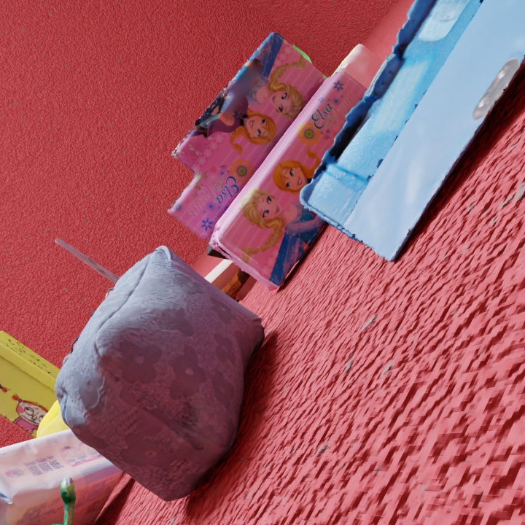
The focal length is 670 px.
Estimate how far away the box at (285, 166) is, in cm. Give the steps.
Endpoints: (363, 46), (215, 250)
Physical size: about 24.4 cm
Size in pixels = sqrt((363 - 215)^2 + (250 - 46)^2) = 252 px
Distance from the camera = focal length * physical size / size in pixels = 670 * 24.4 / 252 = 64.9 cm
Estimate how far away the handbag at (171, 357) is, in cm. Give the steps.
Endpoints: (228, 296), (106, 459)
Physical size: about 14.0 cm
Size in pixels = sqrt((228 - 106)^2 + (459 - 296)^2) = 204 px
Distance from the camera = focal length * physical size / size in pixels = 670 * 14.0 / 204 = 46.0 cm
